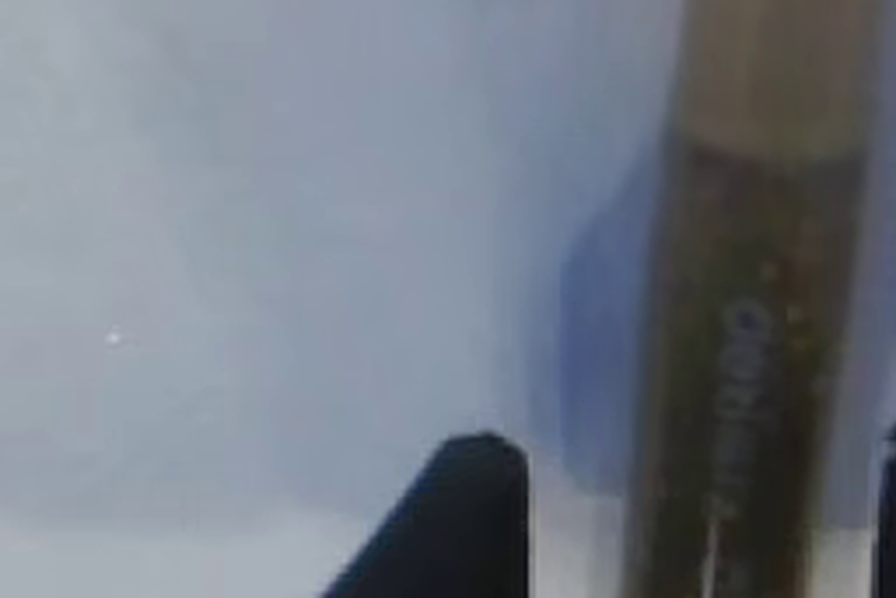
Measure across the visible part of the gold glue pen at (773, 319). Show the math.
Actual size ≈ 1.4 cm
Edge pixels: (649, 303), (850, 329)
Apparent size = √((850 - 649)² + (329 - 303)²) = 203 px
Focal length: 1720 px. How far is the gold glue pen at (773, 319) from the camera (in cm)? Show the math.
Depth = focal length · actual size / apparent size = 1720 · 1.4 / 203 = 11.9 cm
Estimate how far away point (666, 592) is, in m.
0.125
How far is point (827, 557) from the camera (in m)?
0.135
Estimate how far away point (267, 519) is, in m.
0.134
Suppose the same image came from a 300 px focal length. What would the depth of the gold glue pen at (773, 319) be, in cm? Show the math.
Depth = focal length · actual size / apparent size = 300 · 1.4 / 203 = 2.1 cm
